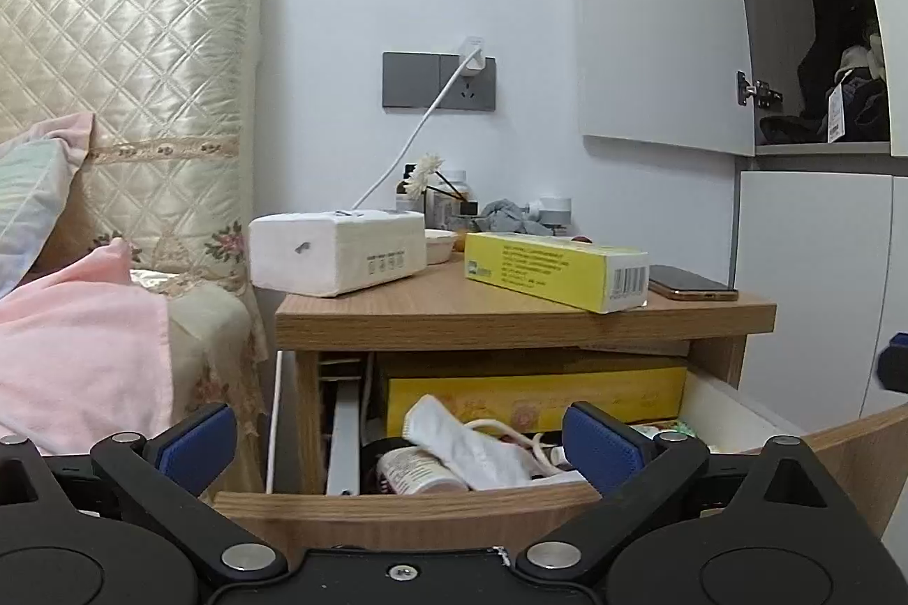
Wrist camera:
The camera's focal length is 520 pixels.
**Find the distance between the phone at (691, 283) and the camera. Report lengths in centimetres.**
39.6 cm.

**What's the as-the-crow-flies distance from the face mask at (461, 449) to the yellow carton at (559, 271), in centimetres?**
13.9 cm.

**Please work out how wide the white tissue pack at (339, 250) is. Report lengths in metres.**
0.057 m.

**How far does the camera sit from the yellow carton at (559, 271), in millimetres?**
355 mm.

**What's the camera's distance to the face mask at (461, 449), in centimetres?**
33.2 cm.

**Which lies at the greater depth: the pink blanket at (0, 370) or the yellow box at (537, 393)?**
The yellow box.

